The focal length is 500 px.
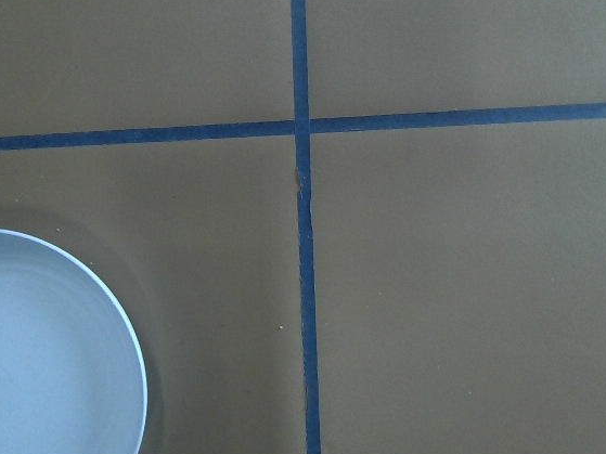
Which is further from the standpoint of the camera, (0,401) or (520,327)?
(0,401)

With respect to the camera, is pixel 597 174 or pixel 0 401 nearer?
pixel 597 174

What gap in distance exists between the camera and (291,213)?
356 mm

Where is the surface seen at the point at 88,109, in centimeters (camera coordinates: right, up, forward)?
(-15.7, 8.6, 36.1)

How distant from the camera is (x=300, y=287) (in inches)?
14.13

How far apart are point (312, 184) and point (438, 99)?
0.342ft

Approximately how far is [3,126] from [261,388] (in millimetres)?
272

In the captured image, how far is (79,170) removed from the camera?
364mm

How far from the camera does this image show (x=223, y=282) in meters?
0.362

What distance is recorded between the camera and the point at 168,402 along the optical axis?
37.1 centimetres

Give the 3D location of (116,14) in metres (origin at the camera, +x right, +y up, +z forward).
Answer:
(-0.135, 0.153, 0.356)

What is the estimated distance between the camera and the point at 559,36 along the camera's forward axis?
338 millimetres

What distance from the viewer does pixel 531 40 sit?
1.113ft

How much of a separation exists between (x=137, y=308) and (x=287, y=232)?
0.411 feet

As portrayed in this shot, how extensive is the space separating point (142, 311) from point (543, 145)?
1.004 ft

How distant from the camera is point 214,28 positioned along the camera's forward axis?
352mm

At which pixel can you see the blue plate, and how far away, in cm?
(29, 361), 37.0 cm
